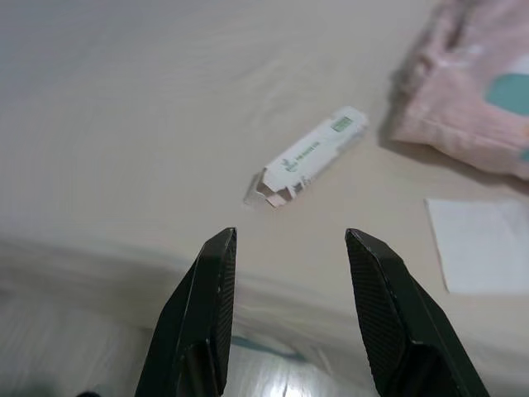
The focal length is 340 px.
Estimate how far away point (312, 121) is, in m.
0.415
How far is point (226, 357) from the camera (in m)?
0.083
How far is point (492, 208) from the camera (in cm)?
37.5
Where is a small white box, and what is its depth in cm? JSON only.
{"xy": [308, 155], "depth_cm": 35.5}
